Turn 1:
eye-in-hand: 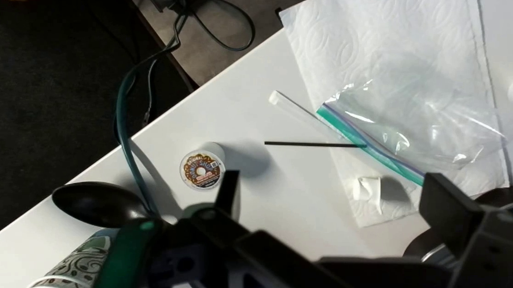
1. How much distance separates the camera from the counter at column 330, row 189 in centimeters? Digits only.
41.0
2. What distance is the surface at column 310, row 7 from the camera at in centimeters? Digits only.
34.0
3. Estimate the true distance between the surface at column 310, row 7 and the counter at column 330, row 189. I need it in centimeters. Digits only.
20.9
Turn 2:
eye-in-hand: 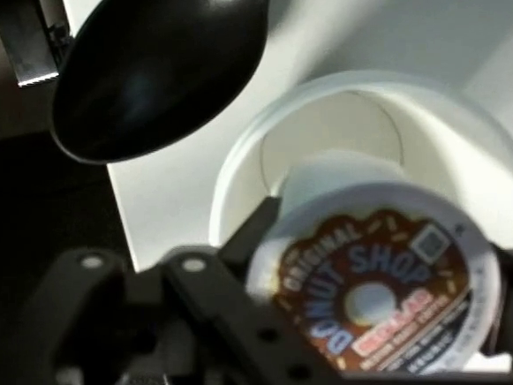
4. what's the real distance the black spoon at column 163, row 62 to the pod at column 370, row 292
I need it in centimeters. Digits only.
14.6
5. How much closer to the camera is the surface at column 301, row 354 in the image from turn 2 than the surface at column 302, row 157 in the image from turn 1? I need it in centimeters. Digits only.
30.6
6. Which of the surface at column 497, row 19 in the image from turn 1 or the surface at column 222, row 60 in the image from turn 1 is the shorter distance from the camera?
surface at column 497, row 19 in the image from turn 1
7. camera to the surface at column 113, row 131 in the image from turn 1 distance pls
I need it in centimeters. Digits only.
133.1
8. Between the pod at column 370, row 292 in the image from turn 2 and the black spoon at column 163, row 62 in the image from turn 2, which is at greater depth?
black spoon
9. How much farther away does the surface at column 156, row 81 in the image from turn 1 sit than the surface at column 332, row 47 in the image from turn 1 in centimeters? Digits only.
89.6
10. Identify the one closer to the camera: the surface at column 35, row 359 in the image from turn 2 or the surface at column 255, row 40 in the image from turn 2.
surface at column 35, row 359 in the image from turn 2
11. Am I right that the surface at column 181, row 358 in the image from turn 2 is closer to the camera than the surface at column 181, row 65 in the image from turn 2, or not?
yes
